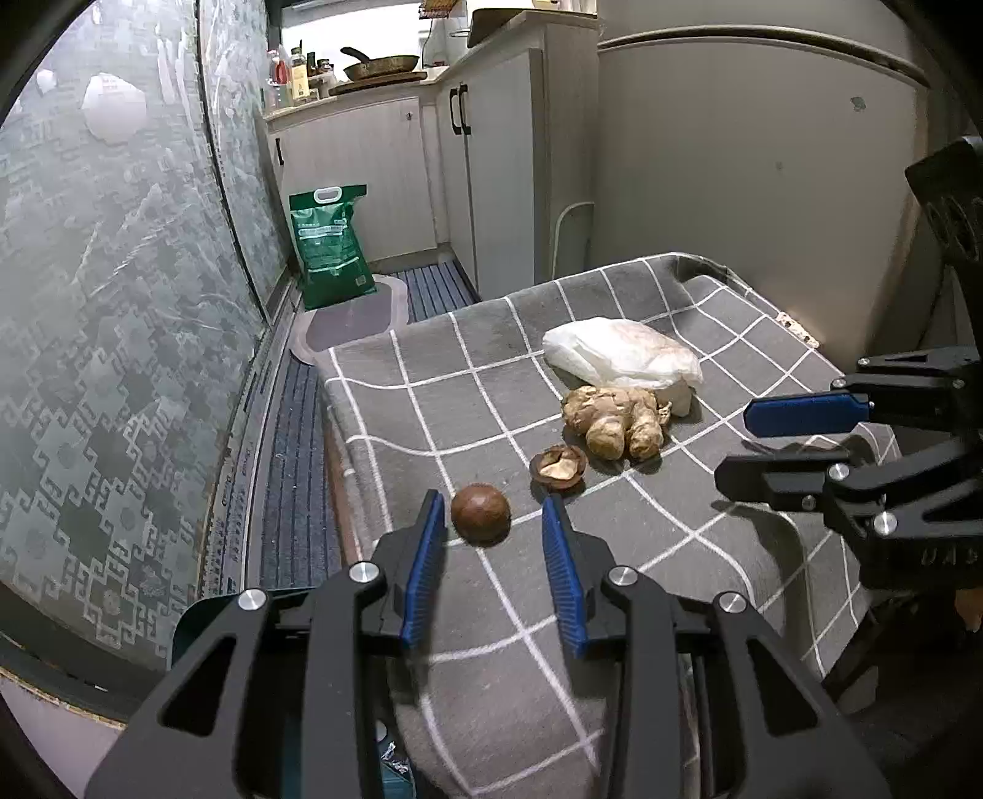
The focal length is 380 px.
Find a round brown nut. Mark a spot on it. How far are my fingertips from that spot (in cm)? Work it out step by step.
Where the fingertips would meet: at (487, 506), depth ≈ 13.1 cm
Round brown nut: at (481, 514), depth ≈ 12.0 cm
Forward = object depth - fingertip depth = 12.0 - 13.1 = -1.1 cm
Right of the fingertips ≈ -0.2 cm
Down from the fingertips ≈ 0.0 cm
Distance = √(forward² + right² + down²) = √((-1.1)² + (-0.2)² + 0.0²) = 1.1 cm
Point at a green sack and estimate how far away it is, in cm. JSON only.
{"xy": [329, 245], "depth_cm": 111.1}
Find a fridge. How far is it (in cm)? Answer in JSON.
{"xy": [738, 153], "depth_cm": 19.9}
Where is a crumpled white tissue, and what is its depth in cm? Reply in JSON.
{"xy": [621, 359], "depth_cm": 16.2}
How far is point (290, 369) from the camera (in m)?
0.97
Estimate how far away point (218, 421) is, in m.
0.58
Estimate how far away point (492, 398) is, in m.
0.18
